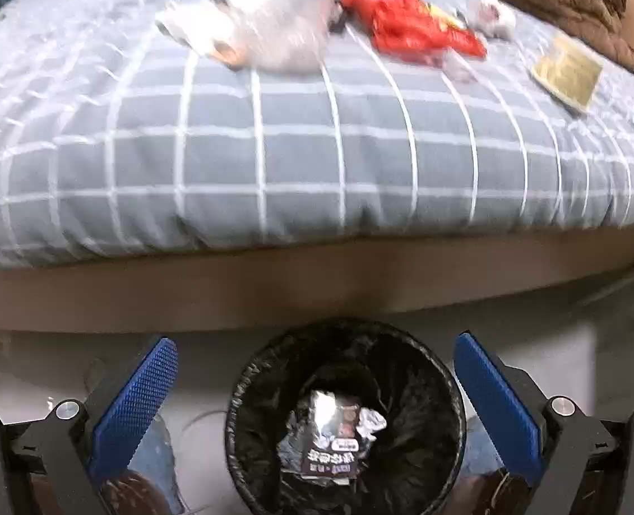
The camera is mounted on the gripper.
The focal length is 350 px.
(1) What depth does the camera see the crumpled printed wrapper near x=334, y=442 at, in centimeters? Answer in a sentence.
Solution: Measured from the camera, the crumpled printed wrapper near x=334, y=442 is 52.1 cm away.
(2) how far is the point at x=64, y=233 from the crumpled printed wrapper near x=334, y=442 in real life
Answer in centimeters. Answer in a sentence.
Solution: A string stretched from the crumpled printed wrapper near x=334, y=442 to the point at x=64, y=233 would measure 50.7 cm.
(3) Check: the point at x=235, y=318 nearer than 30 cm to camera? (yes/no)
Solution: No.
